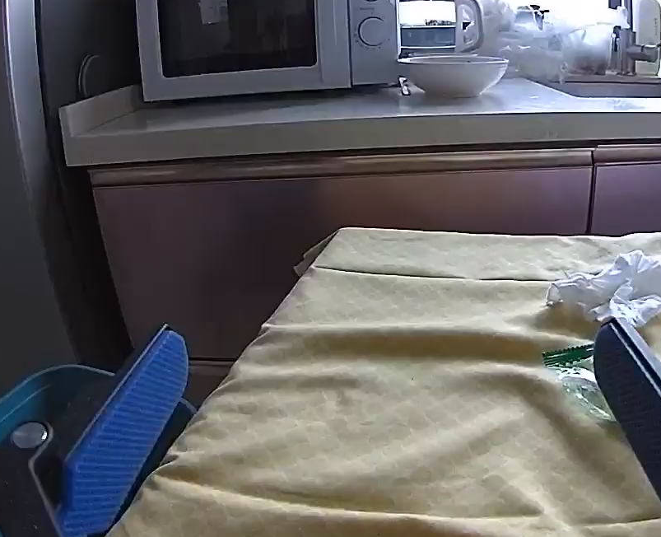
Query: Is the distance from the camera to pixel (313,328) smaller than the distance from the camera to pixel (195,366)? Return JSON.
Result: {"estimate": true}
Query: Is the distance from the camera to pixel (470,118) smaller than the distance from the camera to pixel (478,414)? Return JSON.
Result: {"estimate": false}
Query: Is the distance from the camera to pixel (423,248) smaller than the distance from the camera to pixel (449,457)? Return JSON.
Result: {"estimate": false}
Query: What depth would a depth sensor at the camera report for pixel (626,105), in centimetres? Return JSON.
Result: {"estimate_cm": 62.3}
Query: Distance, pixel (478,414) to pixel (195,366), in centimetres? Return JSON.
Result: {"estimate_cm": 62.7}
